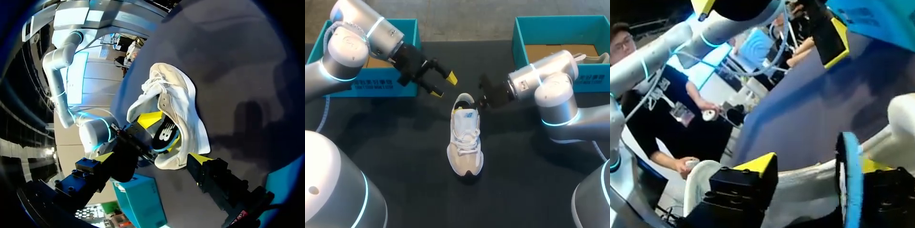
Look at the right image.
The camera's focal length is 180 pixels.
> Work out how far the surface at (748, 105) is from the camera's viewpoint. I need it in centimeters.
The camera is 450.1 centimeters from the surface at (748, 105).
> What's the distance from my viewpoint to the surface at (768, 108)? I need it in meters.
Roughly 0.729 meters.
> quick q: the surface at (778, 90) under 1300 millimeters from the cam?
yes
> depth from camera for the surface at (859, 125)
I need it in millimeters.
Depth: 229 millimeters.
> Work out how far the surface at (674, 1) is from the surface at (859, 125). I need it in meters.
Approximately 6.843 meters.
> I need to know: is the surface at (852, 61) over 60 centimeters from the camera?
no
